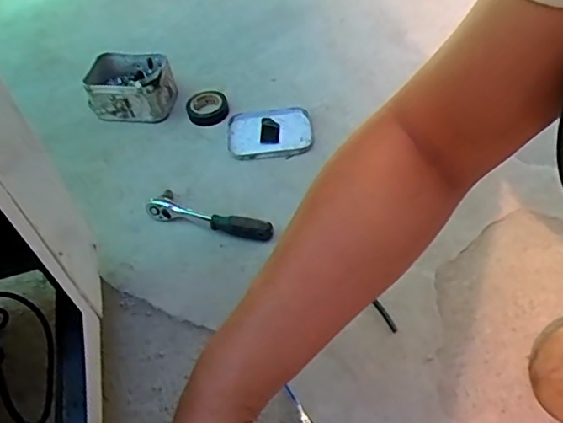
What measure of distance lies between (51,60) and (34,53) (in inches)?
1.09

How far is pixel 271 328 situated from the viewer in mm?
301

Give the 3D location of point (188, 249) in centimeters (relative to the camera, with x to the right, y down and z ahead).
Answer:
(-10.4, 4.3, 60.8)

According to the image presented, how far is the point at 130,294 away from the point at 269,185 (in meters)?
0.206

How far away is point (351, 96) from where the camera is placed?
0.737 metres

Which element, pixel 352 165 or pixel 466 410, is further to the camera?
pixel 466 410

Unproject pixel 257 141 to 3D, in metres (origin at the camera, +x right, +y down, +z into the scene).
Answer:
(-0.030, -0.088, 0.692)

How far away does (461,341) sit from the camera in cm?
51.9

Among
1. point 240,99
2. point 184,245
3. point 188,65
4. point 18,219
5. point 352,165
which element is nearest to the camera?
point 352,165

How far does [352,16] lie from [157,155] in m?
0.388

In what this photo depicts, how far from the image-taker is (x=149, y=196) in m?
0.656

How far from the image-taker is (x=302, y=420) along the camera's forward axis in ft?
1.576

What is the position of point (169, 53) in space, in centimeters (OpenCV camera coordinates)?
(-16.7, -23.5, 81.2)

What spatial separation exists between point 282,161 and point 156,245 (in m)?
0.185

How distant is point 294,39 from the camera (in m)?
0.822

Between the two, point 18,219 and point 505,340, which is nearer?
point 18,219

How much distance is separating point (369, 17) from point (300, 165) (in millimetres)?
322

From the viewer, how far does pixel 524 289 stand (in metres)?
0.547

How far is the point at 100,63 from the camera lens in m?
0.735

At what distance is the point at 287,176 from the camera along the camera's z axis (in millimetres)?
670

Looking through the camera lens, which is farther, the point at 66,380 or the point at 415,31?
the point at 415,31

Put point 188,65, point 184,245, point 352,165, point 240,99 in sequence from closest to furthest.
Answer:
point 352,165 < point 184,245 < point 240,99 < point 188,65

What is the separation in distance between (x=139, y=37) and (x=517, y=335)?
2.244ft
